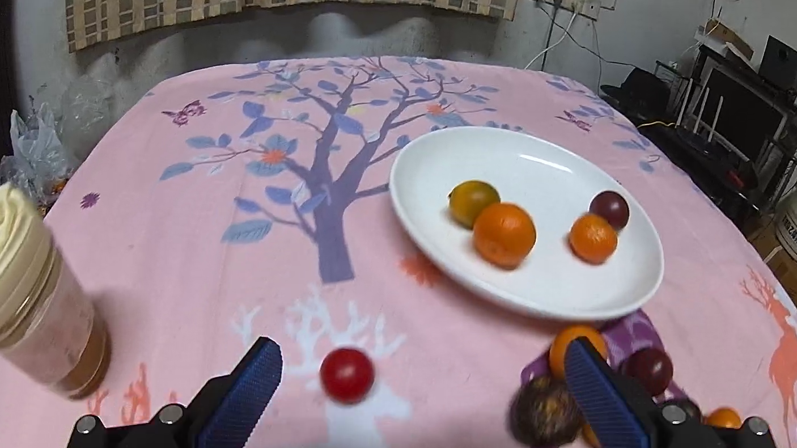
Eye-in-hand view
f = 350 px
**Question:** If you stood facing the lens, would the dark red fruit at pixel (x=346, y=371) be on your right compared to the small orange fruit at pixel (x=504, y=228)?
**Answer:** Yes

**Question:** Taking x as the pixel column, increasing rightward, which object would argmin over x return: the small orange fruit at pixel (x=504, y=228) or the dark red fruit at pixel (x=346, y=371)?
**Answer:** The dark red fruit

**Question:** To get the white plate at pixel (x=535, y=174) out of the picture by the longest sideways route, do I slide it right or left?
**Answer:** Left

